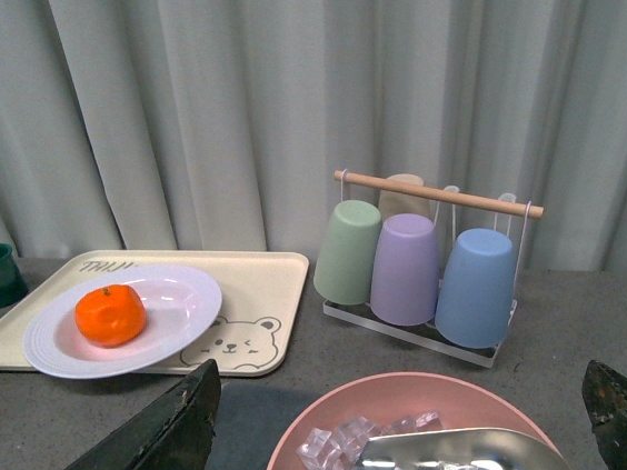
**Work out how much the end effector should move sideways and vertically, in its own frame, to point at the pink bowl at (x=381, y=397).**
1.2 centimetres right / 19.8 centimetres down

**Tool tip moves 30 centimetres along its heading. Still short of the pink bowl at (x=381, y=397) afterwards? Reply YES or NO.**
NO

